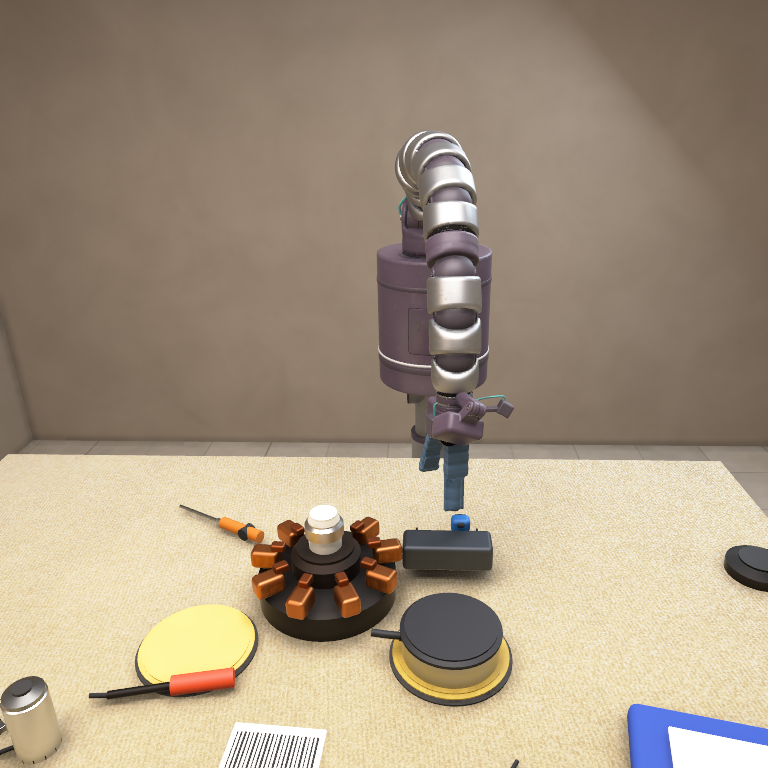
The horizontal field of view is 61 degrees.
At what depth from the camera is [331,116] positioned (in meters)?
2.715

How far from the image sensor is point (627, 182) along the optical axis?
2.744 meters

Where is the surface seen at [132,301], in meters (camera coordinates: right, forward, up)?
(-1.180, 3.078, 0.387)

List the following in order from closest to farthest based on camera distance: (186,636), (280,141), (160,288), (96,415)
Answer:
1. (186,636)
2. (280,141)
3. (160,288)
4. (96,415)

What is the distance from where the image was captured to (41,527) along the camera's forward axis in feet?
4.480

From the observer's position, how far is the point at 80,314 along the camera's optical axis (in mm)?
3118

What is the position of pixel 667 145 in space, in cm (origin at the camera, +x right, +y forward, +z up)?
(115.8, 268.0, 97.4)

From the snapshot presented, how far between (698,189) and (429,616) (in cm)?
242.8

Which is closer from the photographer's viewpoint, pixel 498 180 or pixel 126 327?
pixel 498 180

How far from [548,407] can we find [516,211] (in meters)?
0.946

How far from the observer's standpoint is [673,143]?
8.780 ft

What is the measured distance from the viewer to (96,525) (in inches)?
53.85

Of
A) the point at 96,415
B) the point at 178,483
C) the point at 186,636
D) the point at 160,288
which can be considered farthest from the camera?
the point at 96,415

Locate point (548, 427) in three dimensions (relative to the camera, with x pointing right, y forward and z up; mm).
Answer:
(802, 3198, -212)

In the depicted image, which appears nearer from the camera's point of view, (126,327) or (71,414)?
(126,327)

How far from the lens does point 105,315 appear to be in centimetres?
311.3

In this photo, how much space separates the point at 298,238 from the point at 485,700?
7.618ft

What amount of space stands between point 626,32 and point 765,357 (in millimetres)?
1548

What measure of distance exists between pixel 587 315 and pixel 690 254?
1.622 ft

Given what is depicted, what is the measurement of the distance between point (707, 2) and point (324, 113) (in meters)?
1.522

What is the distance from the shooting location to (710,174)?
106.81 inches

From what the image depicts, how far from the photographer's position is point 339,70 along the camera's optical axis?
2.647 metres

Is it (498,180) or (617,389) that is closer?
(498,180)
